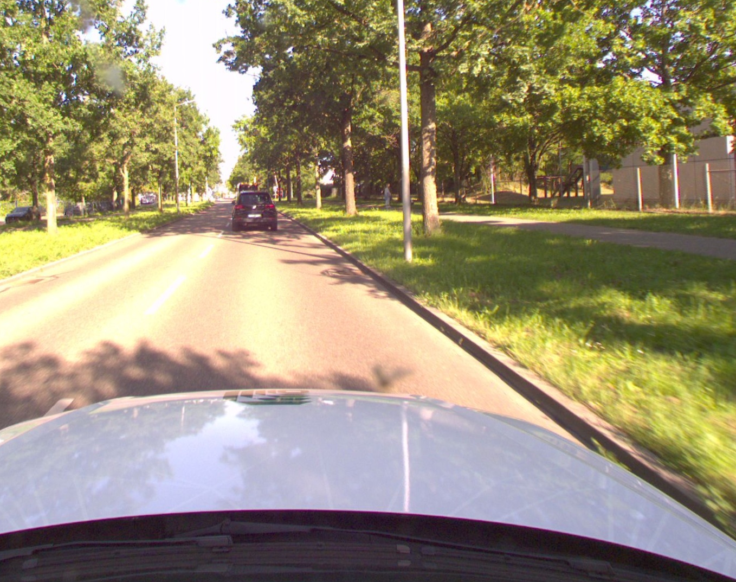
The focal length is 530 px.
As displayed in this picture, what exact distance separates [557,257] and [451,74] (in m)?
6.39

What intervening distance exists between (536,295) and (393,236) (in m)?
7.60

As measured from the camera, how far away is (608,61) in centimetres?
2339

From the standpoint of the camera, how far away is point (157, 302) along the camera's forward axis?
23.6 ft

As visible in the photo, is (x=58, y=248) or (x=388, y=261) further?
(x=58, y=248)

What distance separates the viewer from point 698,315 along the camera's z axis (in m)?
6.25

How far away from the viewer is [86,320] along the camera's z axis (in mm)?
6175

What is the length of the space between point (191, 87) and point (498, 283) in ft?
127

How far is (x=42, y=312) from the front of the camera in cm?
671

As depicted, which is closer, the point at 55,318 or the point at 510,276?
the point at 55,318

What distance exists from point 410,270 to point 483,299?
221 cm

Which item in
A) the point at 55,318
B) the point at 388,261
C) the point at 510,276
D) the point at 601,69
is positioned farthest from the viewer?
the point at 601,69

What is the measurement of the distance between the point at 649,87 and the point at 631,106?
555 cm

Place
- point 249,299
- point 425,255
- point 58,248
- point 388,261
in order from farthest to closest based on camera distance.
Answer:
point 58,248 → point 425,255 → point 388,261 → point 249,299

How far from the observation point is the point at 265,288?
8.53 meters

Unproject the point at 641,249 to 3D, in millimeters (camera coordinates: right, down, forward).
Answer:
(4873, -848, 10962)

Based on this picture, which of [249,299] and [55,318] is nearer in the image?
[55,318]

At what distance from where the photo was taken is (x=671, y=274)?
8636mm

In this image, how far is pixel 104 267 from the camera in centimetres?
1110

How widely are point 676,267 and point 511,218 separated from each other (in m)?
12.4

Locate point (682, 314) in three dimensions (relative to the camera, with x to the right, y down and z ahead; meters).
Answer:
(3.19, 0.17, 6.47)

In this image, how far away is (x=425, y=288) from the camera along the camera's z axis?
7.81 m

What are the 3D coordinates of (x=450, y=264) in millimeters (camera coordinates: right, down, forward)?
(1348, -483, 9706)
